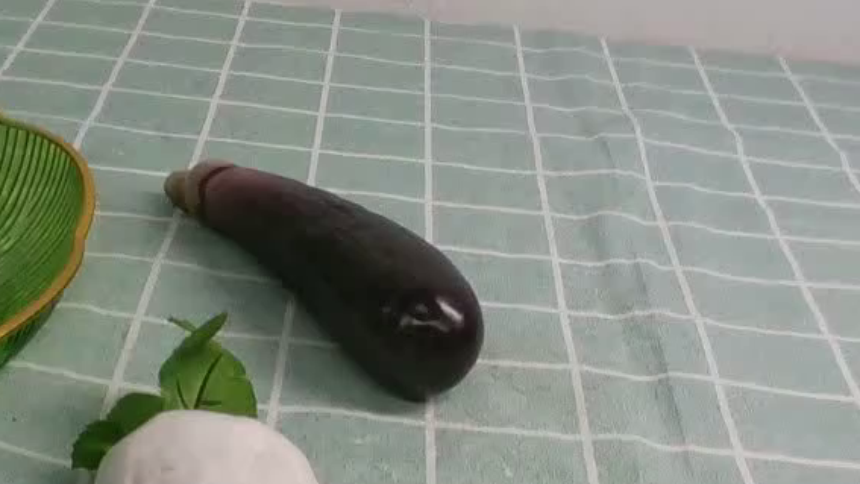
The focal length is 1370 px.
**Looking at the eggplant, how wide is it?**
About 0.038 m.

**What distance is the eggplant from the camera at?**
About 0.429 m.

